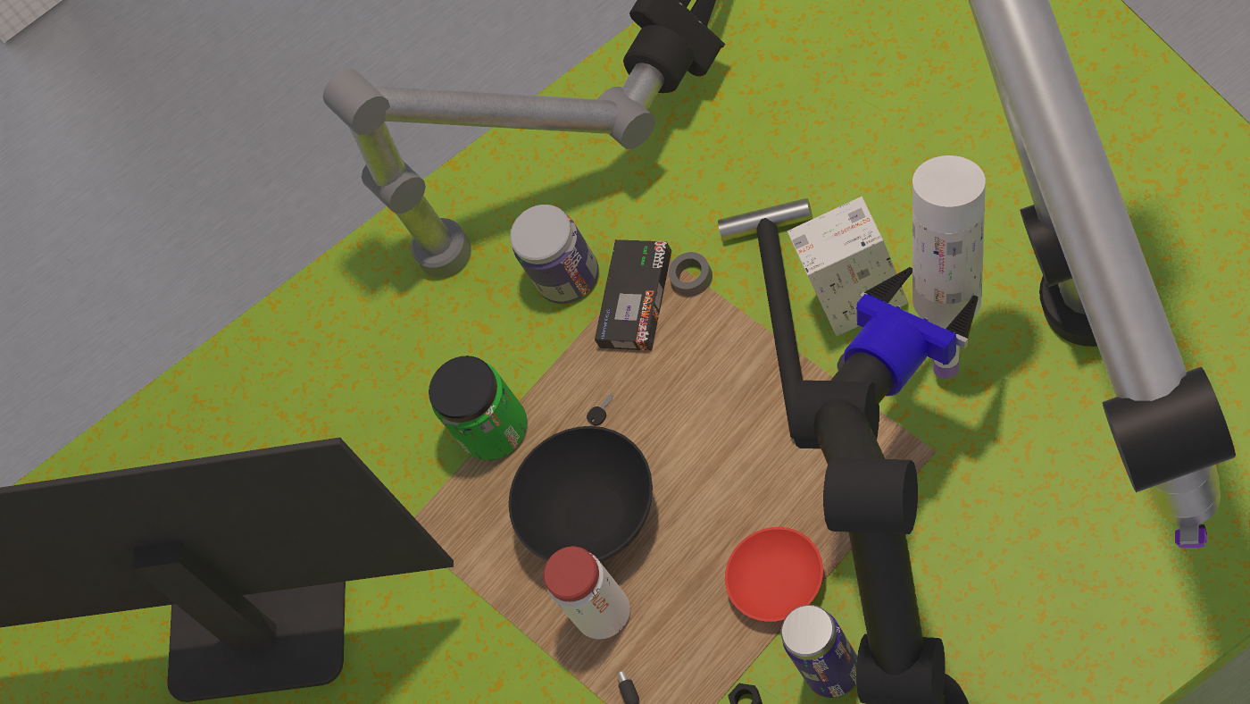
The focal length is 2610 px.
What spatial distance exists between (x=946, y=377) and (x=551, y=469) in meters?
0.47

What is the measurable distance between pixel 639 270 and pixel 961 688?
2.178ft

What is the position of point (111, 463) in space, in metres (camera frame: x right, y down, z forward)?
(-0.640, 0.138, 3.243)

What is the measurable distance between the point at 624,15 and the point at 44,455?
1.23 m

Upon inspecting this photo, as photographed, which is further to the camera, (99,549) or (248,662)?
(248,662)

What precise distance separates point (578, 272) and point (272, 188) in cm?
151.2

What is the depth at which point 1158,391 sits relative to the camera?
2406 millimetres

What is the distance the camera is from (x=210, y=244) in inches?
176.69

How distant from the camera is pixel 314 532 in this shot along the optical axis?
2.83 metres

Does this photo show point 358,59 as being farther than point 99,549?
Yes

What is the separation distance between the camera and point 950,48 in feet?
10.38

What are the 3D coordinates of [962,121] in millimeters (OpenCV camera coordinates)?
(404, -275, 3116)

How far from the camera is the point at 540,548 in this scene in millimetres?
2981

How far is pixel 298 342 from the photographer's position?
324.3 cm

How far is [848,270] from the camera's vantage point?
9.590 ft

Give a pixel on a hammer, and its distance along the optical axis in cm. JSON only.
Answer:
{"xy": [775, 280], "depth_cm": 306.2}

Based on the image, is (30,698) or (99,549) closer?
(99,549)

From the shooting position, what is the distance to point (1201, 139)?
3018 mm
